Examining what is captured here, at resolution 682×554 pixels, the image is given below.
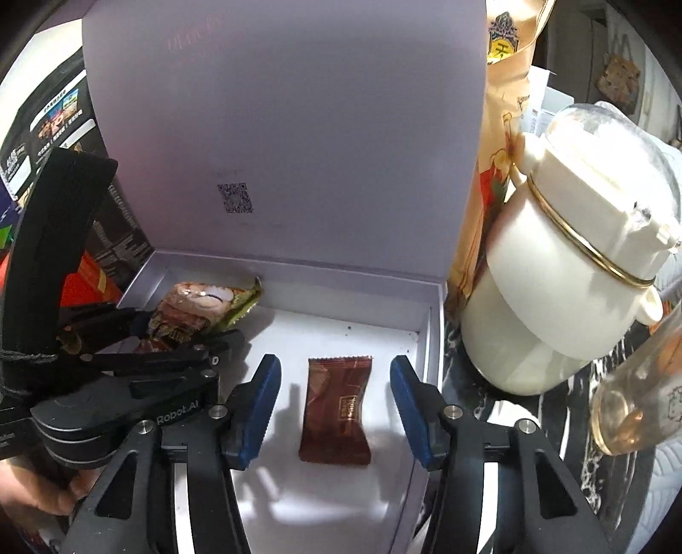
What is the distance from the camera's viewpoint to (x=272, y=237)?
0.456 ft

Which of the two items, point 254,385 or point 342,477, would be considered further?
point 342,477

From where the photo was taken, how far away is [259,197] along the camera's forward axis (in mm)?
120

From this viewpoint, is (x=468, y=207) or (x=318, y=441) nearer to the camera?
(x=468, y=207)

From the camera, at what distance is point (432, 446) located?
0.209 feet

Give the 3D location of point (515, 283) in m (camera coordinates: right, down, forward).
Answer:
(0.077, -0.003, 0.093)

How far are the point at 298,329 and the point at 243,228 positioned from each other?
81mm

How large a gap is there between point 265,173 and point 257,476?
0.169 m

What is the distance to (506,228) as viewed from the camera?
0.314 feet

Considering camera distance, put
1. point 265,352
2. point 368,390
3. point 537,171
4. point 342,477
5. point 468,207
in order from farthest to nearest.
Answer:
point 265,352 → point 368,390 → point 342,477 → point 468,207 → point 537,171

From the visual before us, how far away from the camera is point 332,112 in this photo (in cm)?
8.1

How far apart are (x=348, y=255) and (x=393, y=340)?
7.0cm

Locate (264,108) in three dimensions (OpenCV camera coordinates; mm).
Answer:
(-29, -73, 84)

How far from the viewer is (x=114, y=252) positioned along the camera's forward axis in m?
0.179

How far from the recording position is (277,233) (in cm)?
13.6

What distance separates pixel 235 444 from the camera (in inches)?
2.46

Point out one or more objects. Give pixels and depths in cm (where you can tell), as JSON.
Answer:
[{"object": "brown candy packet", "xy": [336, 414], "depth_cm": 14.3}, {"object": "white lidded jar", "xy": [566, 272]}, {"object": "white box", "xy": [432, 341], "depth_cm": 12.8}, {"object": "orange paper bag", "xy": [498, 128], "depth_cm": 7.4}, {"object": "glass", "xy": [634, 405]}]

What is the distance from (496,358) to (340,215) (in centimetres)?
11.4
